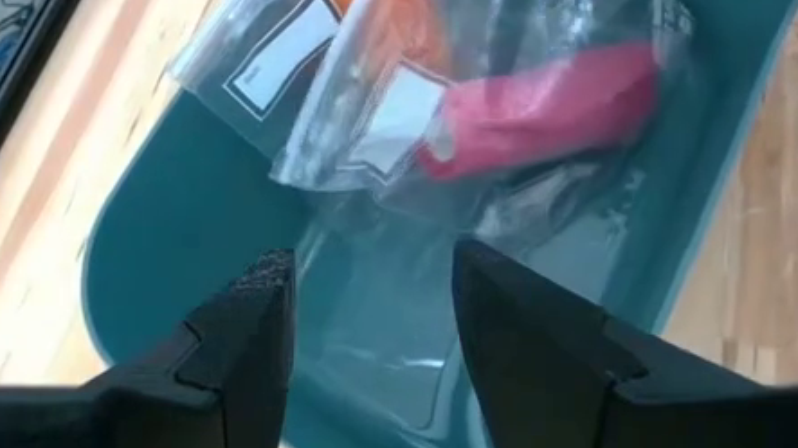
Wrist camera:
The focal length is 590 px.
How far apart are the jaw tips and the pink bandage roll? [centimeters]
16.6 centimetres
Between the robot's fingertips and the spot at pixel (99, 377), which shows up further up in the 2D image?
the robot's fingertips
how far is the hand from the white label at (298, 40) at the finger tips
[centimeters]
14.0 centimetres
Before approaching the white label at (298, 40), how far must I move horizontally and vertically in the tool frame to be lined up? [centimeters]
left: 1.9 centimetres, up: 2.7 centimetres
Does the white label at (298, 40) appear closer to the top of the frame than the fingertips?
yes
